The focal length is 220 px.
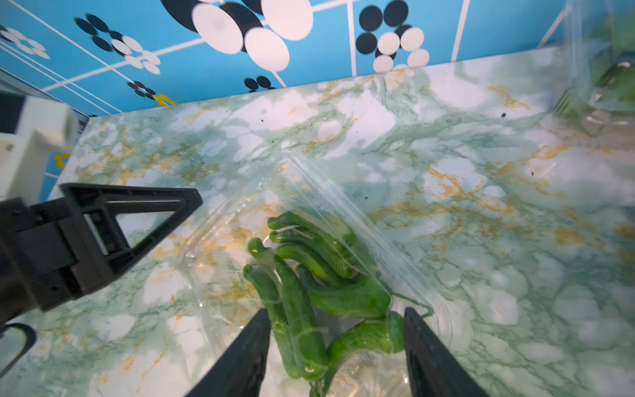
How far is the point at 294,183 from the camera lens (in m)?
0.246

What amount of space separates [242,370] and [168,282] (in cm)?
24.1

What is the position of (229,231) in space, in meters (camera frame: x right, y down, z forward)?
(-0.111, 0.039, 0.248)

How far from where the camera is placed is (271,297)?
0.541 ft

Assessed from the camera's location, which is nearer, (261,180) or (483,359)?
(483,359)

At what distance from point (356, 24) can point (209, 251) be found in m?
0.292

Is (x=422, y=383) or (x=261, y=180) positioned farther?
(x=261, y=180)

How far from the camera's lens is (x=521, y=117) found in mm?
204

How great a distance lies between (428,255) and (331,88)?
8.39 inches

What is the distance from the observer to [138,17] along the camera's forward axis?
27.0cm

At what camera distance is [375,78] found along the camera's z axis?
0.888 ft

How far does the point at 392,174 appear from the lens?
21.9cm

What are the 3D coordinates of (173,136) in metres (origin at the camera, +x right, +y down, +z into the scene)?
(-0.236, -0.082, 0.336)

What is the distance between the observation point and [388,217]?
0.206 meters

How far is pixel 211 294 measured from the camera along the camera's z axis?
0.228 m

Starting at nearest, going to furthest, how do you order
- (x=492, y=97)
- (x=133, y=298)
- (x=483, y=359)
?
(x=483, y=359) → (x=492, y=97) → (x=133, y=298)
